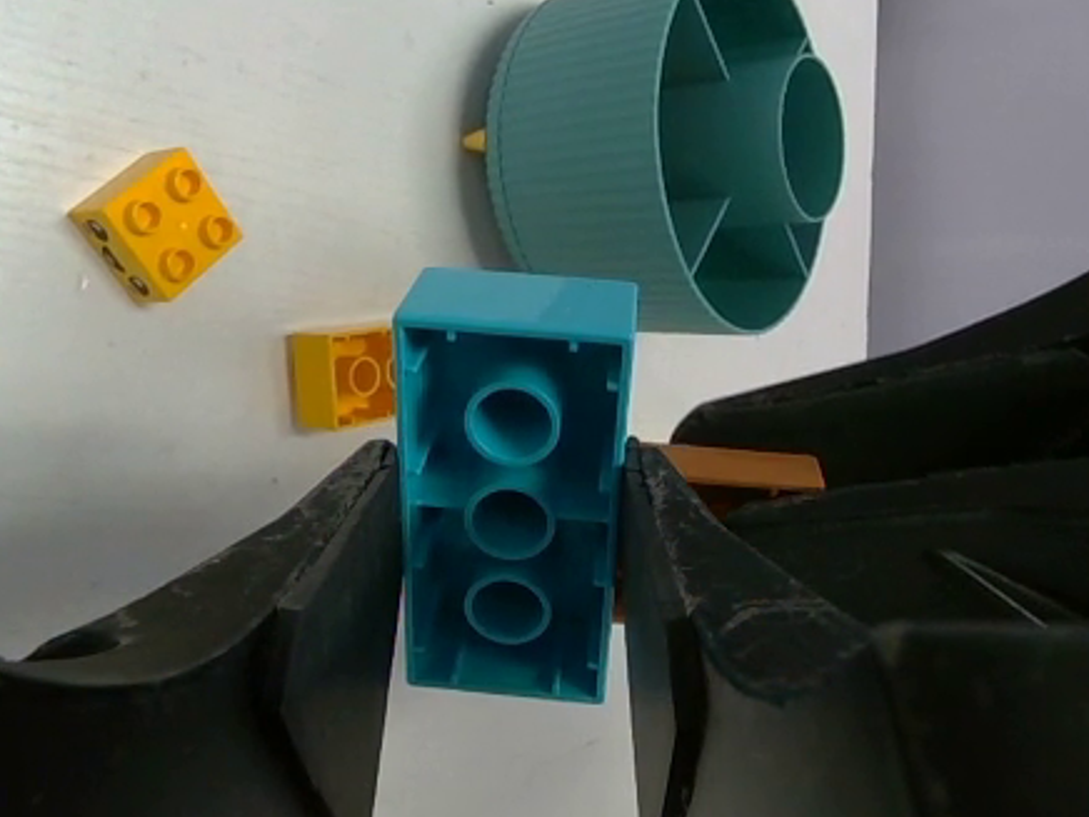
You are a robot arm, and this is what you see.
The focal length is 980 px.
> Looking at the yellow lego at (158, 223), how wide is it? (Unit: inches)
1.3
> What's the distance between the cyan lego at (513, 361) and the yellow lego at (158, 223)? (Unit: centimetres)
16.9
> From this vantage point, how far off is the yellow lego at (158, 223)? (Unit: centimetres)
26.5
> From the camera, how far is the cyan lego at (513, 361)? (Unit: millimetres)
135
